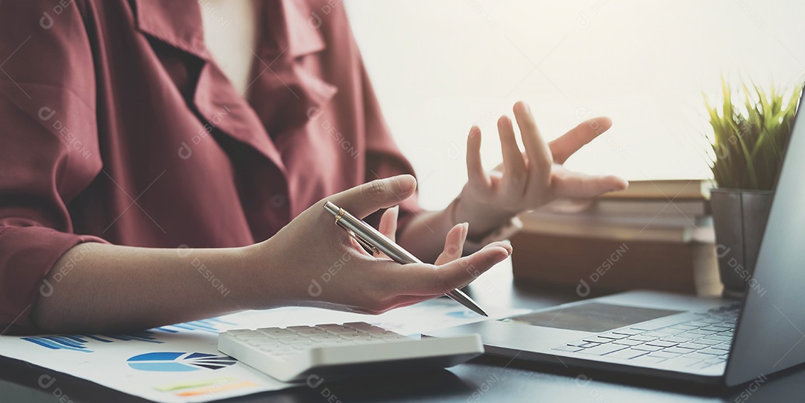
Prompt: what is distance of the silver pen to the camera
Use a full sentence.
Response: The distance from the camera to the silver pen is 0.645 m.

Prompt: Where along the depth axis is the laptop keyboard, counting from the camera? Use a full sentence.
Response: The estimated depth of the laptop keyboard from the camera is 0.651 m.

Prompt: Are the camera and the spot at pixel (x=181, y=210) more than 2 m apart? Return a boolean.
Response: false

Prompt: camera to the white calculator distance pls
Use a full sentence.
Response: From where the picture was taken, the white calculator is about 0.540 m away.

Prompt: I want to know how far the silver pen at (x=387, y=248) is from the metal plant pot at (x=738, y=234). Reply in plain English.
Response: Straight-line distance, the silver pen at (x=387, y=248) to the metal plant pot at (x=738, y=234): 0.524 m.

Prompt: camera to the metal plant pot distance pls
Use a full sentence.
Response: The range from the camera to the metal plant pot is 1.001 m.

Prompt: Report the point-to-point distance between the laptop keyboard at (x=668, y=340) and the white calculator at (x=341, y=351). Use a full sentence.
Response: Taking depth into account, the laptop keyboard at (x=668, y=340) and the white calculator at (x=341, y=351) are 0.254 m apart.

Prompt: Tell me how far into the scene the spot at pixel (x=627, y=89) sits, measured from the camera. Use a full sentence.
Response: Judging by eye, the spot at pixel (x=627, y=89) is 1.345 m from the camera.

